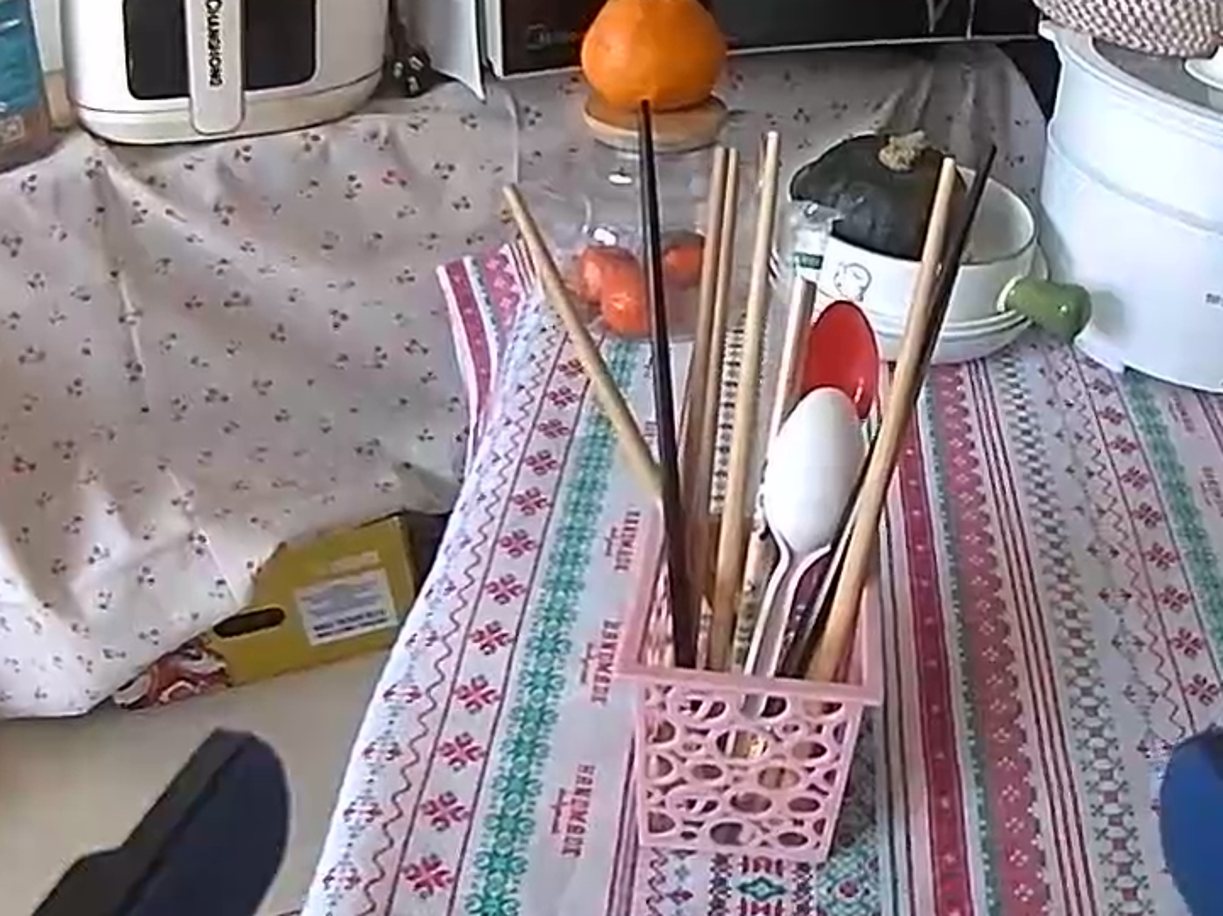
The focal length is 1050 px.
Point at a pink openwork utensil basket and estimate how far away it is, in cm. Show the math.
Location: (742, 762)
Opposite edges: (636, 696), (856, 746)
Size in pixels = √((856 − 636)² + (746 − 696)²) = 226 px
Actual size ≈ 6.9 cm
Depth = focal length × actual size ÷ size in pixels = 1050 × 6.9 ÷ 226 = 32.1 cm
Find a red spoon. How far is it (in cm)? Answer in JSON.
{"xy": [835, 350], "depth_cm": 33.7}
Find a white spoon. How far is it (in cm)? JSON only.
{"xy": [816, 448], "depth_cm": 32.3}
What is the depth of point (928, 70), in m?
0.799
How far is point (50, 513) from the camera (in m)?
0.609
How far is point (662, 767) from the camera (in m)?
0.326
